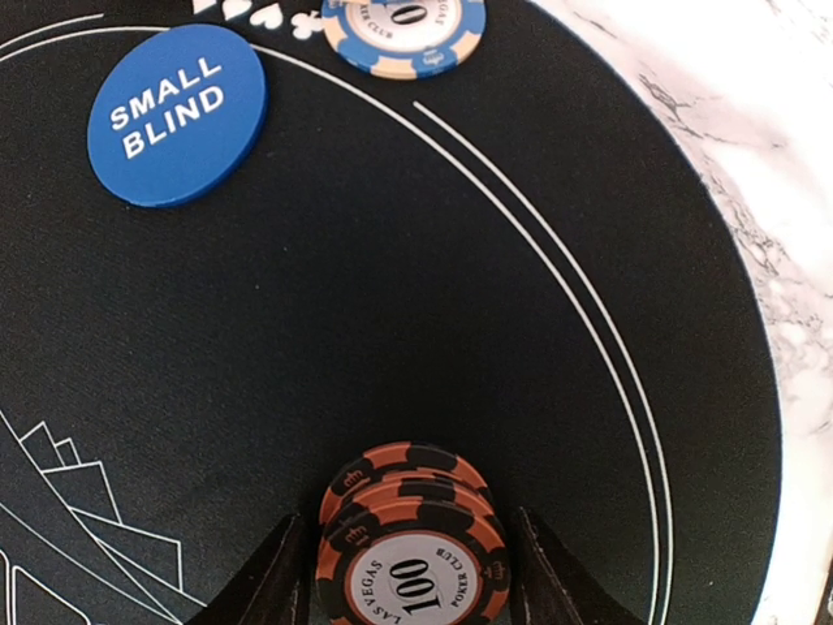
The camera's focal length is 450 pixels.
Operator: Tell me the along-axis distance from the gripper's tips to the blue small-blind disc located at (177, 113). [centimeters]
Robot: 3.9 centimeters
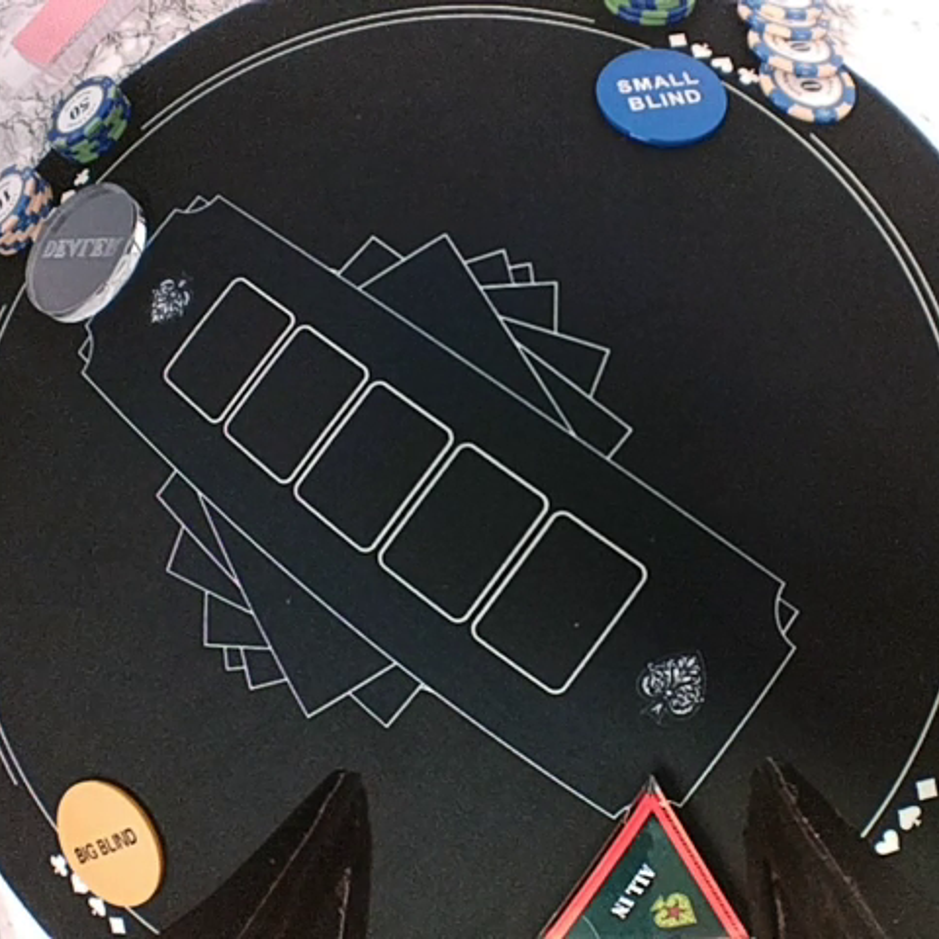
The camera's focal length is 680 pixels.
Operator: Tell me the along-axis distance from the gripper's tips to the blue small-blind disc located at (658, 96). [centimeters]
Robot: 19.9 centimeters
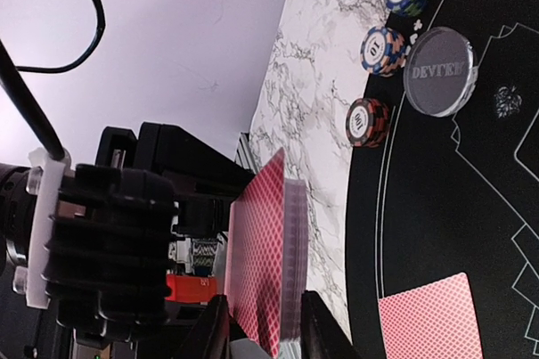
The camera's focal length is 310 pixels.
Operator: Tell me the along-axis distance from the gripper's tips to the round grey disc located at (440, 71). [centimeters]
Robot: 11.3 centimeters
